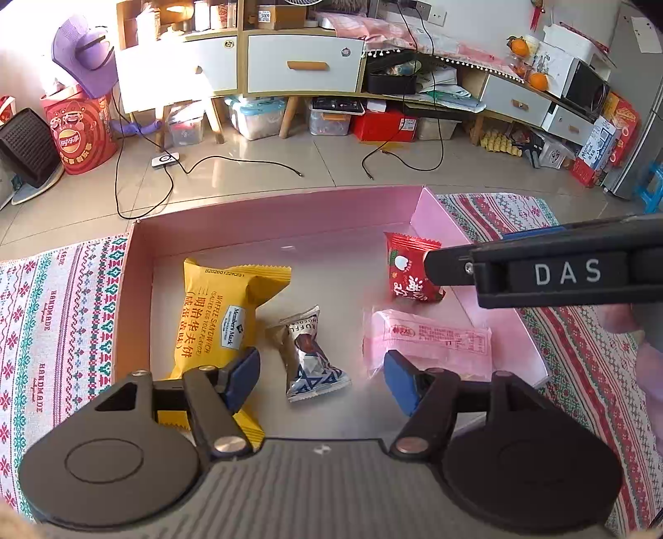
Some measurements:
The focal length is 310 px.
pixel x=448, y=453 depth (from camera) = 5cm
pixel x=363, y=463 depth (from camera) = 5cm
pixel x=477, y=149 depth (from camera) = 121cm
pixel x=356, y=360 depth (from camera) = 20cm
pixel x=498, y=139 depth (from camera) = 123cm
pixel x=267, y=135 depth (from camera) = 101cm
